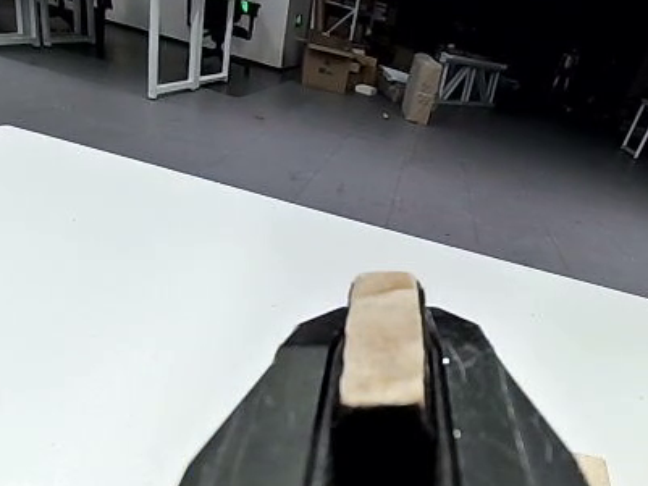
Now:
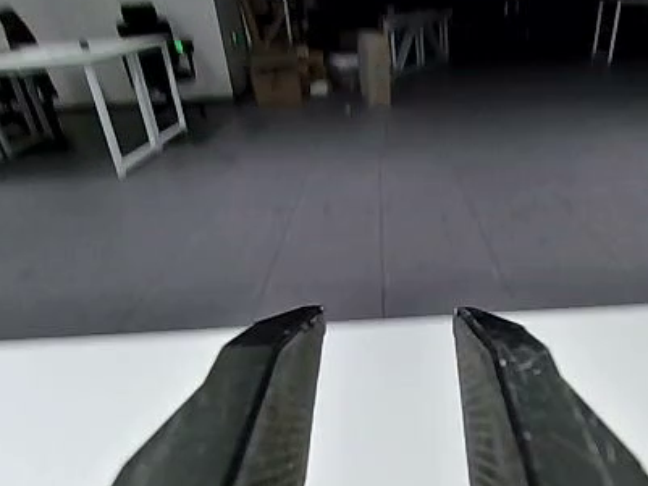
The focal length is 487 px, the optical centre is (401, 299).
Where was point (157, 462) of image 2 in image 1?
on the gripper
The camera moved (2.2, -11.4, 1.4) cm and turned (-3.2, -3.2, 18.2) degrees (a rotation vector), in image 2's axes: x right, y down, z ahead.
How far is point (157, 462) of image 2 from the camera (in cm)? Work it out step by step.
Match in image 1: it moves with the camera, so can't triangulate
Depth ≈ 5.8 cm
